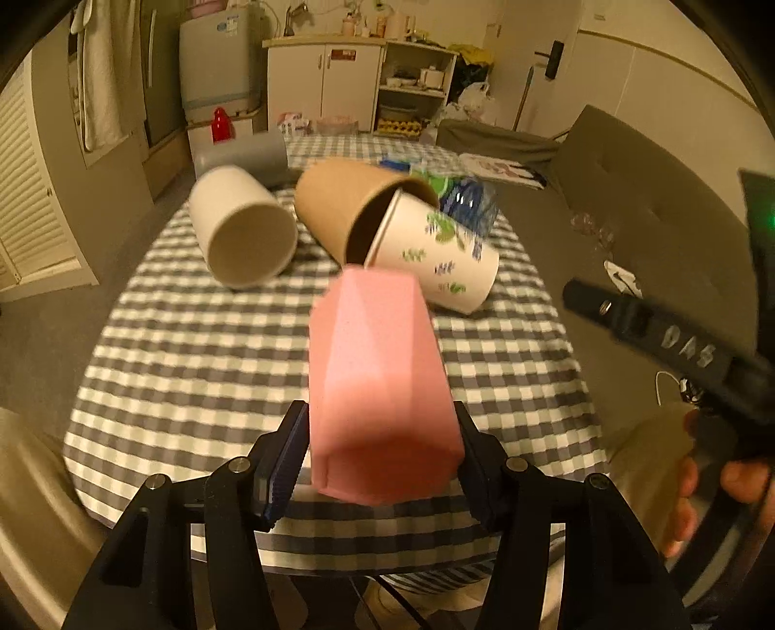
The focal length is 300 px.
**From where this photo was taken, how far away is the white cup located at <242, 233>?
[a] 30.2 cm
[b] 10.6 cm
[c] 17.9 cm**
c

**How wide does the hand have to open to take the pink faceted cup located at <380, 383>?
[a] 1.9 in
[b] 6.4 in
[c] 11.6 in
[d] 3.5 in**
a

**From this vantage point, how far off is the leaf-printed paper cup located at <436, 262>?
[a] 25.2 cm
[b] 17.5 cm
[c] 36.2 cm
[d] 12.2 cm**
b

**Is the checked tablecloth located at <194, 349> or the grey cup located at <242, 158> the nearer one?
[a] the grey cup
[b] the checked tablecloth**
b

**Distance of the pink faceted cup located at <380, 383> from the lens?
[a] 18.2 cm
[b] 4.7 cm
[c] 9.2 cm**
c

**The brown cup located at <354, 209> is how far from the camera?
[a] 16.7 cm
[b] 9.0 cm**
a

